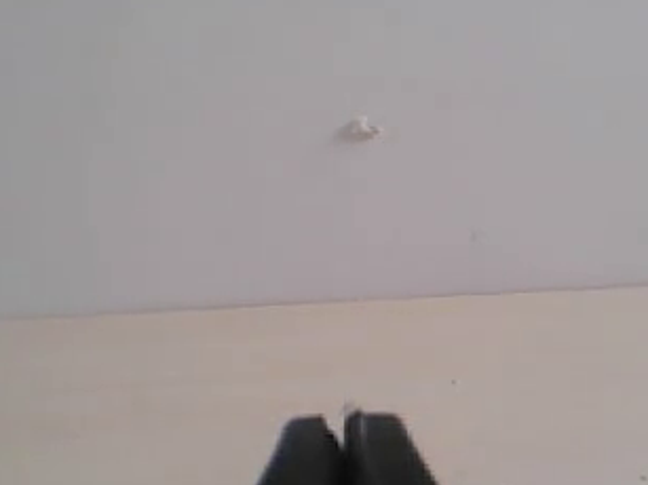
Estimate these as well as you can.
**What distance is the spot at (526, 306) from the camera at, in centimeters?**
Looks like 72.9cm.

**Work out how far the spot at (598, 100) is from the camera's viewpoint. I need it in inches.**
It's about 27.4in away.

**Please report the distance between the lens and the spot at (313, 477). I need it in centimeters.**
Maybe 10.0cm.

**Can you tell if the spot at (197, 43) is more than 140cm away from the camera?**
No.

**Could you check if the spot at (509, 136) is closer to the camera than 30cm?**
No.

